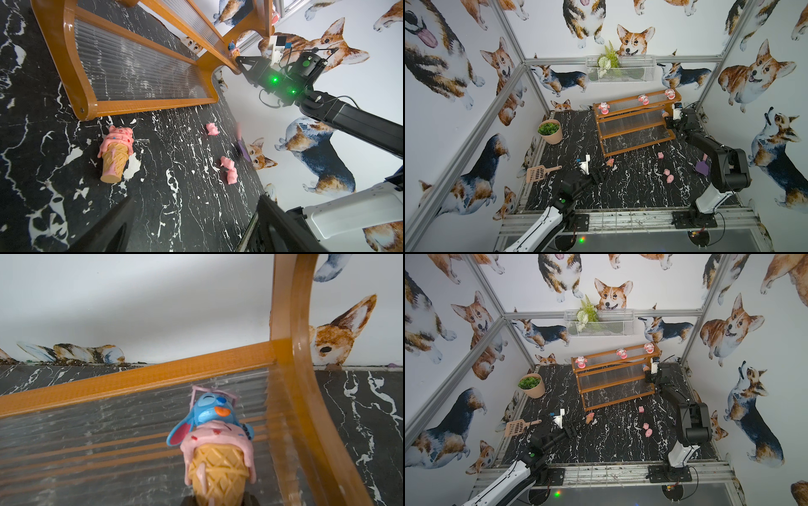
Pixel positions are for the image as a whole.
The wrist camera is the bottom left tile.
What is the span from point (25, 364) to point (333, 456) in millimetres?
706

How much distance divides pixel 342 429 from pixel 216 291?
0.27m

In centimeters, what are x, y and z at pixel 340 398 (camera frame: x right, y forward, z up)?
(21.9, 28.8, -2.7)

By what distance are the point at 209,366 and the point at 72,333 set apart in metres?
0.42

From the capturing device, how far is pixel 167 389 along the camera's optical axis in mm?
173

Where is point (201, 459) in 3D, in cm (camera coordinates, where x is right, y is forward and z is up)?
(0.0, 9.2, -3.5)

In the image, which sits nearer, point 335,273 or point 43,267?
point 335,273

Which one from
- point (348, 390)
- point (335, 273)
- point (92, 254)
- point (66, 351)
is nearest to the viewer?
point (335, 273)

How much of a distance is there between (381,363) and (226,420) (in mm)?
377

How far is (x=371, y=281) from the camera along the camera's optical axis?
9.71 inches

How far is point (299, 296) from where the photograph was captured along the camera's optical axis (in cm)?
10.6

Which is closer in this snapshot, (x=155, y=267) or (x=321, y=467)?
(x=321, y=467)

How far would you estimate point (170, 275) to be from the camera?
1.035 feet

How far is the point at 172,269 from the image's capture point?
1.011 ft

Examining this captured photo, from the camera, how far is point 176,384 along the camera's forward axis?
0.17 metres

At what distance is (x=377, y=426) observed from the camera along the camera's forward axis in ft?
0.82

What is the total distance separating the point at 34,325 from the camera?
48.0 centimetres

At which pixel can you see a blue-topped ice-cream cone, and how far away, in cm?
[218, 458], 9.0 cm
